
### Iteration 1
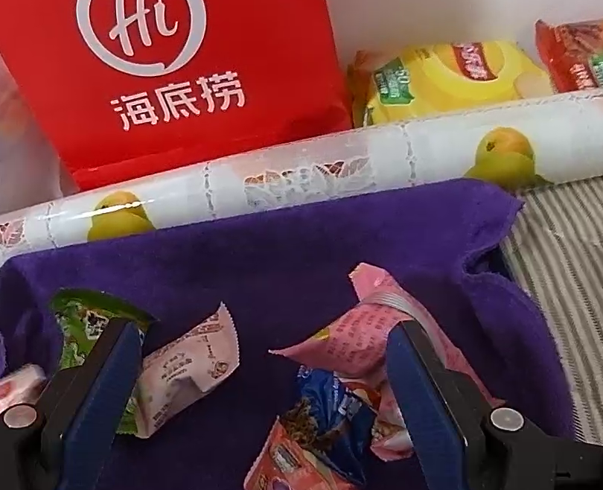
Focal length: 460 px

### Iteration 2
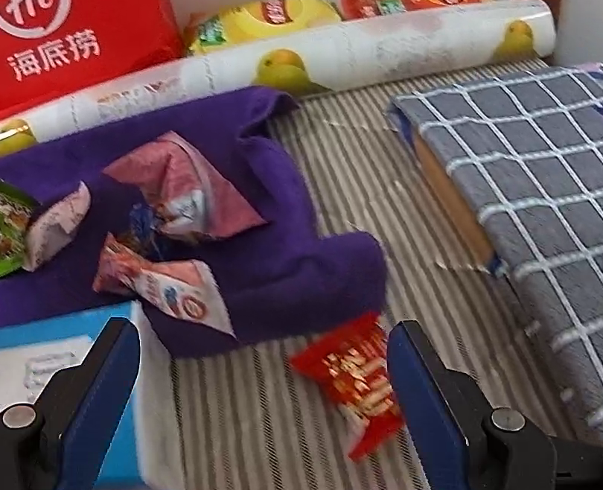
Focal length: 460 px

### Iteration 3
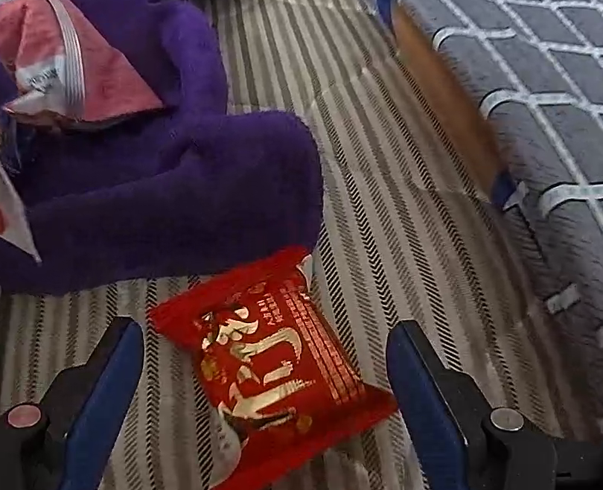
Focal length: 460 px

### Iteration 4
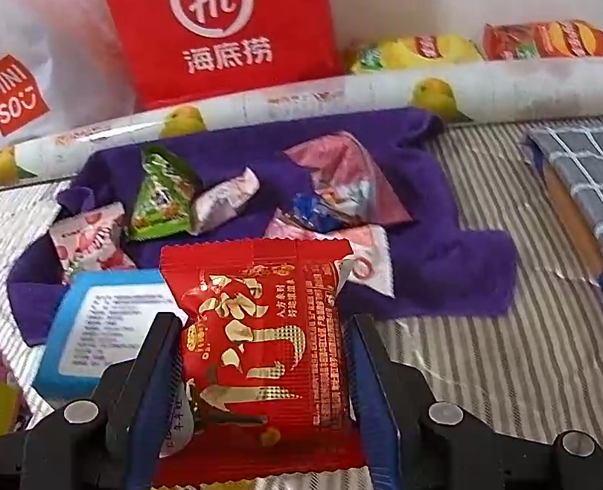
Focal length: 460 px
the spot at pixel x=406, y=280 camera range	10.7 inches
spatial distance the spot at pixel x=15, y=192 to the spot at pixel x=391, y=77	18.4 inches
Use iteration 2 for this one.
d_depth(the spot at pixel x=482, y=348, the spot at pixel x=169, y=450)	1.7 inches
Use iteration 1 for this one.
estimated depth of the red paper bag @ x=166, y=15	9.5 inches
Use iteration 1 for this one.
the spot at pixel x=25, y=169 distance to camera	13.0 inches
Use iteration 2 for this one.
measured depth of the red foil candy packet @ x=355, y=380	8.4 inches
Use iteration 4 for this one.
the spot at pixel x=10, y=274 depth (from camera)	12.4 inches
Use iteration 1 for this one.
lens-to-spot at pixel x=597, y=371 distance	7.9 inches
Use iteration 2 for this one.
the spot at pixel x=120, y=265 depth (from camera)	9.4 inches
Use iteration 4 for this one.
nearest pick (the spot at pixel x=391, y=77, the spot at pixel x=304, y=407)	the spot at pixel x=304, y=407
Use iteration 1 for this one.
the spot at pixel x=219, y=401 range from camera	9.0 inches
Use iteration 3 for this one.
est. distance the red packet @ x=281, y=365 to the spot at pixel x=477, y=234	3.6 inches
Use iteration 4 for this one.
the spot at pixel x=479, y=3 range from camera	19.9 inches
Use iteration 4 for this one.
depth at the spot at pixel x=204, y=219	14.2 inches
